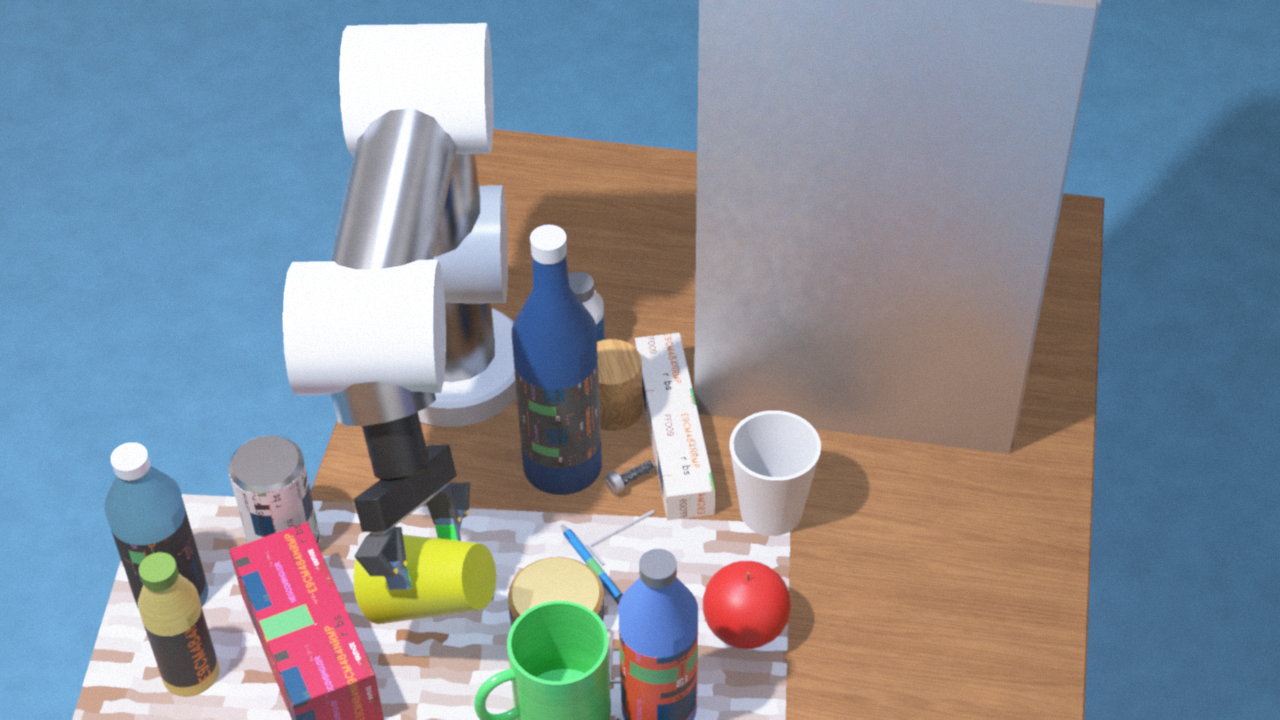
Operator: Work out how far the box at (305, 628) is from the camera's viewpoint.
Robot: Looks like 170 cm.
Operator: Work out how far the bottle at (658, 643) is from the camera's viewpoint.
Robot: Looks like 160 cm.
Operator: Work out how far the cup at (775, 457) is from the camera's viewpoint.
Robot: Looks like 186 cm.
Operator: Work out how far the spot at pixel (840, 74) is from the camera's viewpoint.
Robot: Looks like 162 cm.
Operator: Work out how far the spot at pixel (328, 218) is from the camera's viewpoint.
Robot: Looks like 323 cm.
